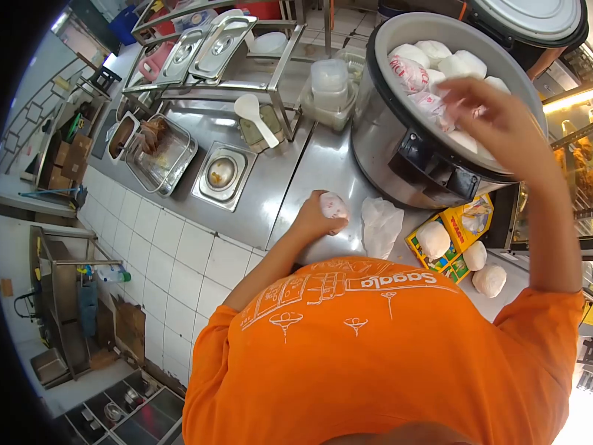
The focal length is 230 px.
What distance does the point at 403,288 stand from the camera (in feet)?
0.628

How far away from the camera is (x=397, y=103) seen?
0.803 feet

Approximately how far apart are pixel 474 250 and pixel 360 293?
0.455 metres

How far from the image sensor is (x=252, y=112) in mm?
528

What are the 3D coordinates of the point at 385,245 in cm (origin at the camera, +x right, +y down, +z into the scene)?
(20.9, 5.4, 50.8)

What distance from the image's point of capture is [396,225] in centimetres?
50.6

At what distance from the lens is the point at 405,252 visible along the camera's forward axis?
1.748 ft

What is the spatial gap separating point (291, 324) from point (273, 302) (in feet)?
0.107

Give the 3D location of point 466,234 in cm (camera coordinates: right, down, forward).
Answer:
(42.5, 3.3, 46.0)

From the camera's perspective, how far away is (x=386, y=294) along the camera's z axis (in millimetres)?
193

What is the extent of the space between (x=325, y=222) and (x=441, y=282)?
0.305m

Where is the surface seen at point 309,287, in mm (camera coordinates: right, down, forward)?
(12, 65, 222)

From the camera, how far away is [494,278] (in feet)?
1.325

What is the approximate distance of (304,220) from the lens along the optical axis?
466 mm

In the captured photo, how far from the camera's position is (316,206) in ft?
1.602
